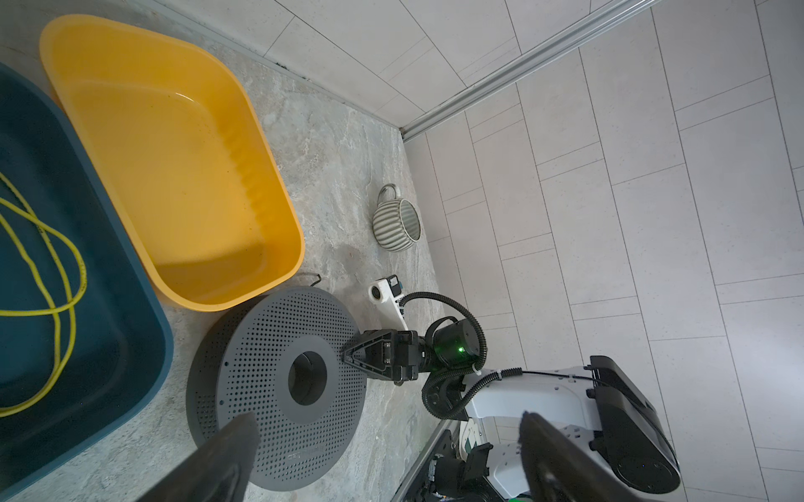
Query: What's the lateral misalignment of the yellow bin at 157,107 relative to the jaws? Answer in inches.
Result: 9.7 inches to the left
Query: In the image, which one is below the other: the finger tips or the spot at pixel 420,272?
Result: the finger tips
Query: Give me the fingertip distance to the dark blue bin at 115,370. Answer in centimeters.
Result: ~27.2 centimeters
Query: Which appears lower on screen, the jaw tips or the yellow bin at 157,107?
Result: the jaw tips
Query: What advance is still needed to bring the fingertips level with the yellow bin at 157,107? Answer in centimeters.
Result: ~28.7 centimeters
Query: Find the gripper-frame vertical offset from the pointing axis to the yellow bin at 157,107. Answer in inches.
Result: 3.8 inches up
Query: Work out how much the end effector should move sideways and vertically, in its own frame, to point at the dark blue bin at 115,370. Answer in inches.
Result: 9.0 inches to the left, then 3.6 inches down
